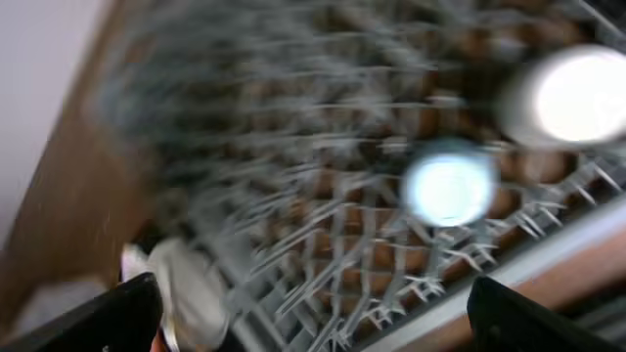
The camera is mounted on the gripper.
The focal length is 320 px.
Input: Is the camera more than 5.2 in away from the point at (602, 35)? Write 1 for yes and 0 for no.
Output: 1
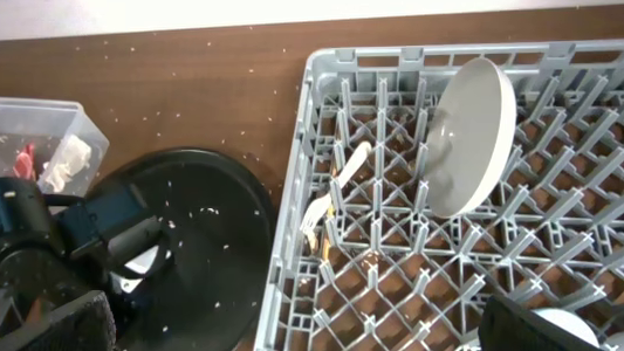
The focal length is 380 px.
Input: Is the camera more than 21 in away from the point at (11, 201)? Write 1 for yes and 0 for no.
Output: 0
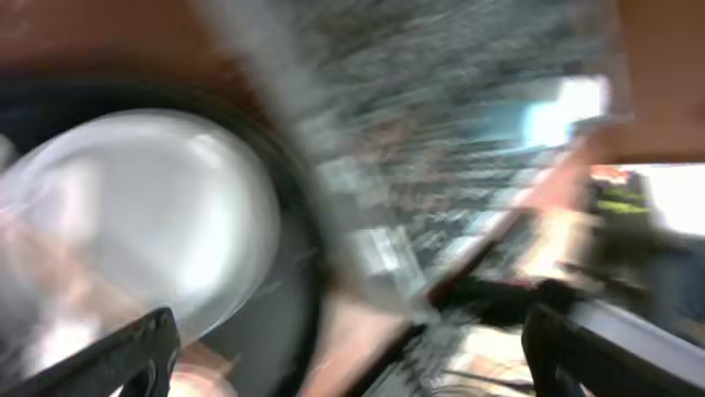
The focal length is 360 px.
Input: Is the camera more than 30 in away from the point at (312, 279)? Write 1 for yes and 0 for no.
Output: 0
